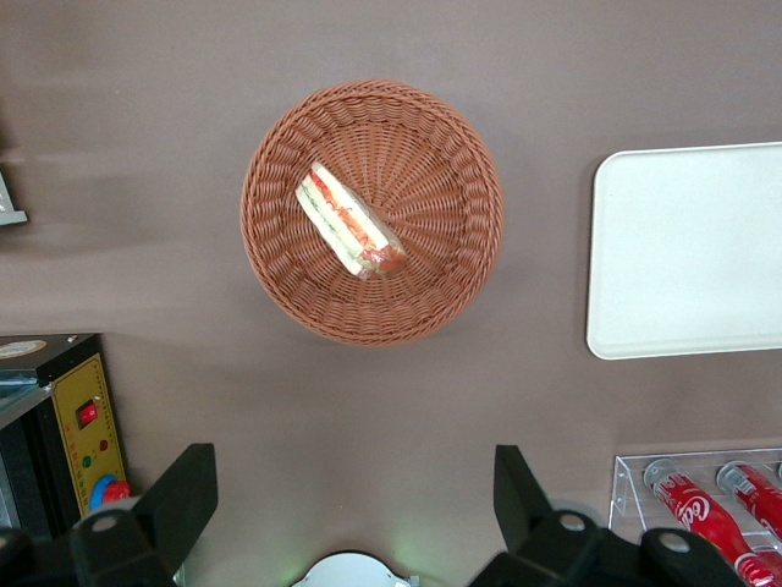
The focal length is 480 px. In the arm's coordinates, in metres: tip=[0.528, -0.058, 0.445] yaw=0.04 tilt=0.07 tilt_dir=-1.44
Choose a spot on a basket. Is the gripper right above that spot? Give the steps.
Basket: pixel (392, 141)
Going straight down, the gripper lands at: (380, 259)
Error right in the picture ≈ 0.018 m
Error up in the picture ≈ 0.139 m
Picture right, in the arm's axes = (cos(yaw), sin(yaw)) = (cos(0.04), sin(0.04)) = (0.999, 0.040)
Picture up, in the arm's axes = (-sin(yaw), cos(yaw)) = (-0.040, 0.999)
Move = error right × picture right + error up × picture up = 0.018 × (0.999, 0.040) + 0.139 × (-0.040, 0.999) = (0.012, 0.140) m
Goal = tip + move = (0.528, -0.058) + (0.012, 0.140) = (0.540, 0.082) m
Distance to move = √(0.012² + 0.140²) = 0.141 m
Lined up (within 0.02 m)? 0.141 ≥ 0.02, so no
